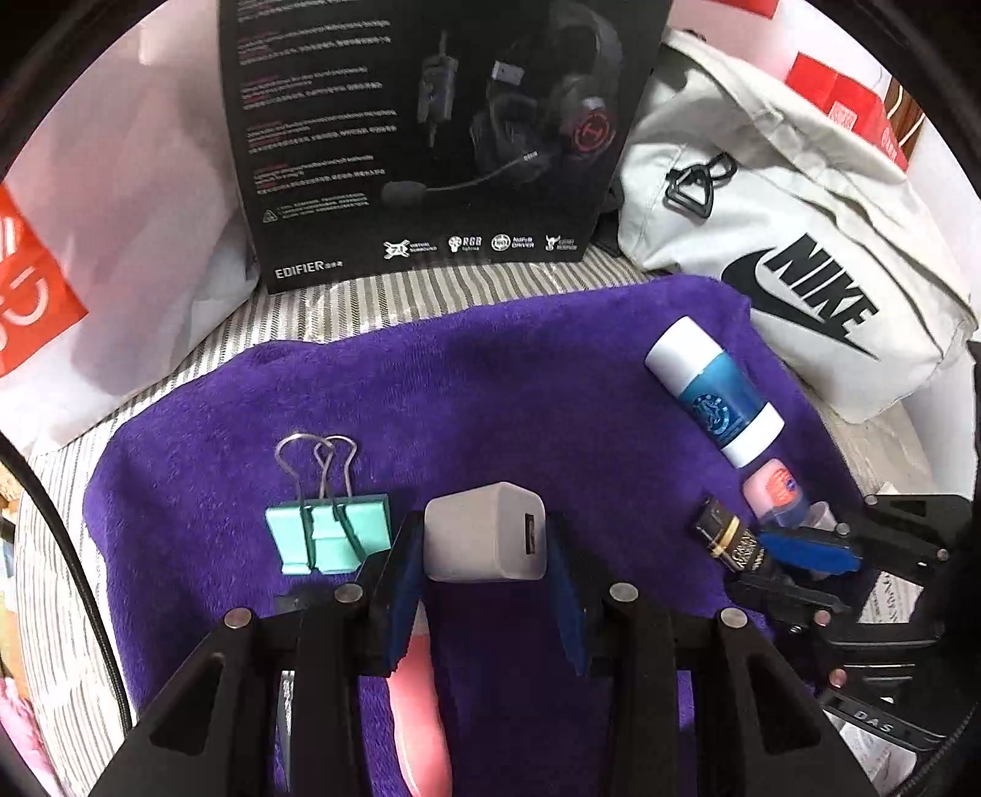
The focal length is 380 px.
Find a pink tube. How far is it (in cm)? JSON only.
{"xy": [420, 712], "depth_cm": 9.0}
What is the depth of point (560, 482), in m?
0.149
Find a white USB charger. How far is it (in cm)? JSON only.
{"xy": [485, 531], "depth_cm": 9.8}
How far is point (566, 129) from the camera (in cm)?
14.9
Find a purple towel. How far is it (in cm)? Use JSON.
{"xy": [491, 393], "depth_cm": 16.4}
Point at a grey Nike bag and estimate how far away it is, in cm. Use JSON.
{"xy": [785, 258], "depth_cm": 16.5}
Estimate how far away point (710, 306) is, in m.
0.185
